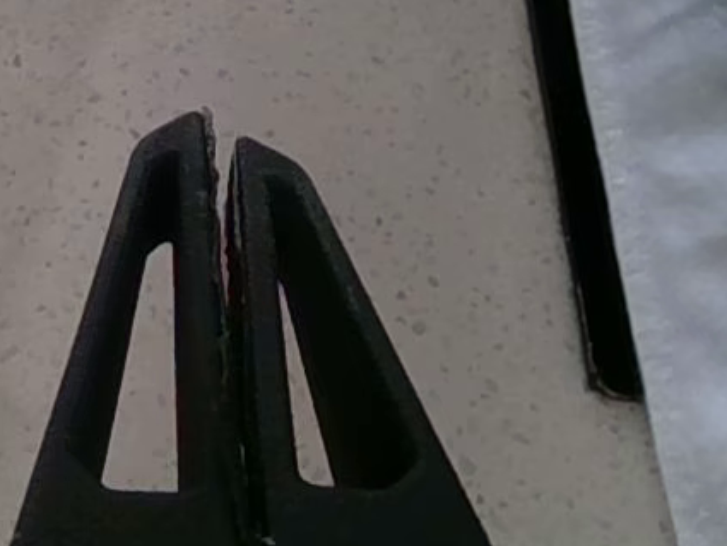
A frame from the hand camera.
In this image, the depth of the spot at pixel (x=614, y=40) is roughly 366 mm.
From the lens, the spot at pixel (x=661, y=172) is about 354 mm away.
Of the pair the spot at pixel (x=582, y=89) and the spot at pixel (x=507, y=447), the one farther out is the spot at pixel (x=582, y=89).
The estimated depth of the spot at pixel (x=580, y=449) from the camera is 308 mm.
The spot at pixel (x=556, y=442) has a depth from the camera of 308 mm.
